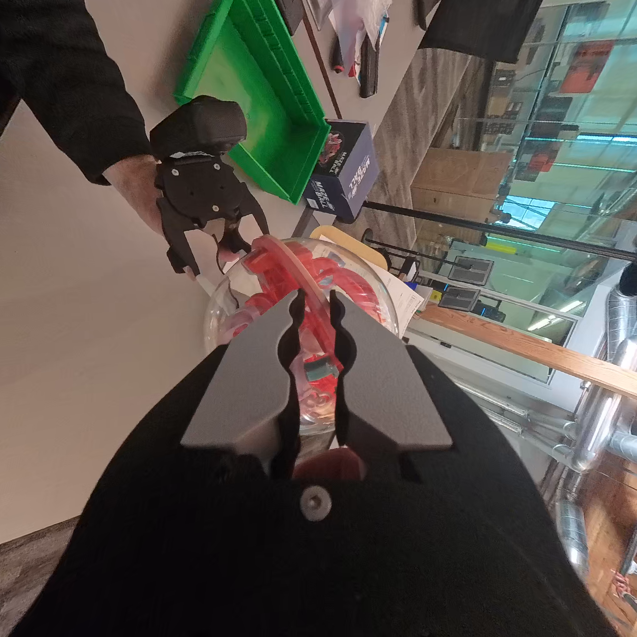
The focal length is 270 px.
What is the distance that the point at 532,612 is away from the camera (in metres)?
0.038

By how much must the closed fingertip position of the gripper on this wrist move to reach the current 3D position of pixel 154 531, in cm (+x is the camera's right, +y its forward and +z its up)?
(-2.8, -10.7, -5.1)

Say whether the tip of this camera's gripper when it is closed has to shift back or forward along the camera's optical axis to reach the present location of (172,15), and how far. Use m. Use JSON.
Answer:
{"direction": "forward", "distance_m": 0.261}

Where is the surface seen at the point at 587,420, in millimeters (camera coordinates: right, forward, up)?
(2429, 2418, -926)

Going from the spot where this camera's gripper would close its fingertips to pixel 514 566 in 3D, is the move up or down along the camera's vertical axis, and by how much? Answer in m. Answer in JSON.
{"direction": "down", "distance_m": 0.054}

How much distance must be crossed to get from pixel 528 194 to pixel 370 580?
6.348 m

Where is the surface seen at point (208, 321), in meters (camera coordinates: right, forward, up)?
(-0.086, 0.208, -0.002)

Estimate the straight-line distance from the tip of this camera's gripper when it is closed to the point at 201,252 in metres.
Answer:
0.157

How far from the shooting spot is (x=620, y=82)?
3.652 meters

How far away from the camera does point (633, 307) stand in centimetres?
283.5

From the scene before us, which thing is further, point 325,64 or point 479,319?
point 479,319

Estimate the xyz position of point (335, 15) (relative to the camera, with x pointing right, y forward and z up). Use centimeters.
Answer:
(4.0, 60.8, 68.9)

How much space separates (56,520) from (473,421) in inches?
34.02

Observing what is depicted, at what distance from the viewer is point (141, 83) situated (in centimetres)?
41.4

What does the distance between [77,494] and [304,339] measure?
762mm

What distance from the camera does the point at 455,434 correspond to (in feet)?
0.216

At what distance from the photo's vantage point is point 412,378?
0.081 m

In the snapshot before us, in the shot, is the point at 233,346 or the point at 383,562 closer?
the point at 383,562

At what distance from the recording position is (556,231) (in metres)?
4.357

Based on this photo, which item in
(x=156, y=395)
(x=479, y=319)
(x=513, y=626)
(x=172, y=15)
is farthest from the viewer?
(x=479, y=319)

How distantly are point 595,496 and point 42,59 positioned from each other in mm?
4822

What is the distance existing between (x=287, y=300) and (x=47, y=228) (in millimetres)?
482

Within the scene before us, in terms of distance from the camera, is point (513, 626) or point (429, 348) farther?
point (429, 348)

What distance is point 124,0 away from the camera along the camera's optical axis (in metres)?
0.366

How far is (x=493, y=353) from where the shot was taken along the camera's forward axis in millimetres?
3779

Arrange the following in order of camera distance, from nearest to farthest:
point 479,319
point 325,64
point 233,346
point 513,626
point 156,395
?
point 513,626
point 233,346
point 156,395
point 325,64
point 479,319

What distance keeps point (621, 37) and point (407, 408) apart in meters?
6.112
